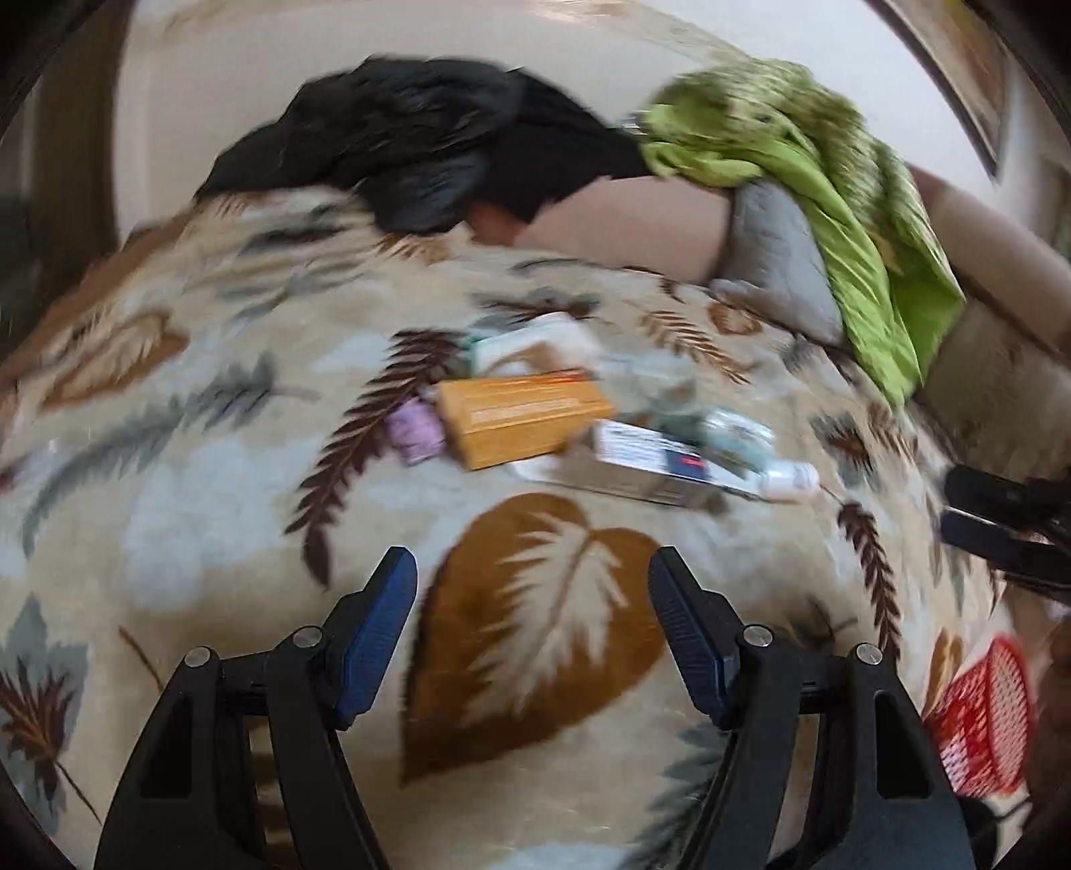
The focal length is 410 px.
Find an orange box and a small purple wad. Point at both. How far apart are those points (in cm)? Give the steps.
Orange box: at (525, 417), depth ≈ 23.0 cm
Small purple wad: at (416, 431), depth ≈ 21.2 cm
Difference across the image ≈ 5.8 cm
Depth difference = 23.0 - 21.2 = 1.8 cm
Straight-line distance = √(difference across the image² + depth difference²) = √(5.8² + 1.8²) = 6.1 cm
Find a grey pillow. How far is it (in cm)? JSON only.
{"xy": [776, 259], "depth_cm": 55.0}
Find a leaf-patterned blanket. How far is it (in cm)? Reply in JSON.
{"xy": [201, 429], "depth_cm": 17.9}
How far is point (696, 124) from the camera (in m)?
0.552
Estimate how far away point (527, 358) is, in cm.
26.3
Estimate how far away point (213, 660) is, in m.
0.060
